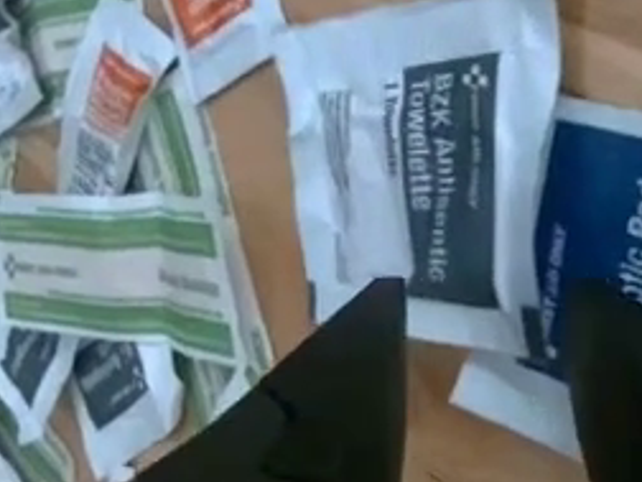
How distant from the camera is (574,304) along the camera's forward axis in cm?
9.7

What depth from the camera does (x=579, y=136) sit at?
10.8 cm

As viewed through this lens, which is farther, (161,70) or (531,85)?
(161,70)

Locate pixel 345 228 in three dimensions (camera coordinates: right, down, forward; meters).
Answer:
(0.005, -0.002, 0.144)

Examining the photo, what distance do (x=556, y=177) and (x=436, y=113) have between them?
2.3 centimetres

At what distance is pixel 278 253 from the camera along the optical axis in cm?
16.0

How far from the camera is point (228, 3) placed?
0.159m

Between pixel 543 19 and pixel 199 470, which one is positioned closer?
pixel 199 470

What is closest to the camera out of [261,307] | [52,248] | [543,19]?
[543,19]

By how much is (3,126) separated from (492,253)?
16.4cm

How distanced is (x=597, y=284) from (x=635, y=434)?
2.6 centimetres

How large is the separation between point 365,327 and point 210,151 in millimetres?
90

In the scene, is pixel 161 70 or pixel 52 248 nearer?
pixel 161 70

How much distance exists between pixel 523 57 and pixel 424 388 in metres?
0.057

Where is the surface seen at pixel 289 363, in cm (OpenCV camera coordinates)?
(-0.3, 1.2, 8.1)

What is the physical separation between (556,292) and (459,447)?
3.4 centimetres

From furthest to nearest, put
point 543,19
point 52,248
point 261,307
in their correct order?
1. point 52,248
2. point 261,307
3. point 543,19

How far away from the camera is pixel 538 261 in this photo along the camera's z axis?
0.380ft

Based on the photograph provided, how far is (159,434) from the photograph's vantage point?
0.649ft

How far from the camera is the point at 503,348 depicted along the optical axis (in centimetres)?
12.2

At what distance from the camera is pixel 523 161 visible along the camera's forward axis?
11.5 cm

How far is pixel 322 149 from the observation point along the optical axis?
5.75 inches

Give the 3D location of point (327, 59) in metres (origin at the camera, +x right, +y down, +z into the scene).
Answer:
(0.001, -0.031, 0.141)
